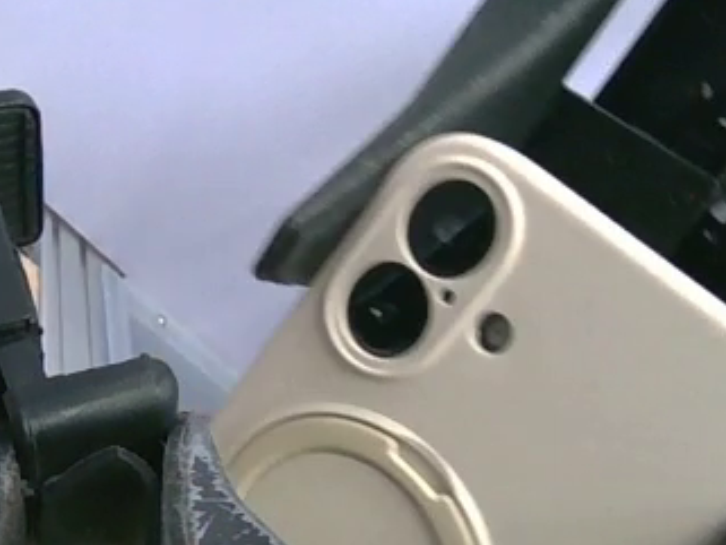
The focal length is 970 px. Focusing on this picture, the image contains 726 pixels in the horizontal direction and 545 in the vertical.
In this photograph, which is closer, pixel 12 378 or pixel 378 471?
pixel 12 378

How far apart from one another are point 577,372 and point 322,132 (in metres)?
0.568

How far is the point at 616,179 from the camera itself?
0.221m

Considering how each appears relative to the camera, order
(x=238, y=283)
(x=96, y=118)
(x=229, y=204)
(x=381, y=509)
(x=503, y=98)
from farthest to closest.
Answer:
1. (x=238, y=283)
2. (x=229, y=204)
3. (x=96, y=118)
4. (x=503, y=98)
5. (x=381, y=509)

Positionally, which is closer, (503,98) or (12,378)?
(12,378)

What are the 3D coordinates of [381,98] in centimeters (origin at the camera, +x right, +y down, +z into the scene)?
(0.9, -12.2, 70.2)

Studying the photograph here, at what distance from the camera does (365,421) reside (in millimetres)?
171

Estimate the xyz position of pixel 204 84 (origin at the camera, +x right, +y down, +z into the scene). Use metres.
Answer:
(-0.110, -0.128, 0.659)

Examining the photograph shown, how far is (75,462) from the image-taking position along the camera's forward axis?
126mm

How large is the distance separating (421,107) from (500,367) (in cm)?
5.3

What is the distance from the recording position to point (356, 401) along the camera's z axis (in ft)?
0.567

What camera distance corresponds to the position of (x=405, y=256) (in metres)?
0.167

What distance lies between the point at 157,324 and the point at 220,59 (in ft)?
0.730

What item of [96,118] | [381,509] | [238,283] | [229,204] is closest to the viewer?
[381,509]

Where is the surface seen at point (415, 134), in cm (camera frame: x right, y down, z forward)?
(0.8, -2.5, 18.0)

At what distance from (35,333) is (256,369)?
5.2 cm

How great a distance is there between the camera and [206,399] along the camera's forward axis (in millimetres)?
758

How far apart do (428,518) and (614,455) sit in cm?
3.2

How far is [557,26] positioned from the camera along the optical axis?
7.79 inches

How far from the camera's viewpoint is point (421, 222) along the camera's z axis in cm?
16.7

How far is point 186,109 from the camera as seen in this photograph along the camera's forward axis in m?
0.668

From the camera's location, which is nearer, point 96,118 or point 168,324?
point 96,118
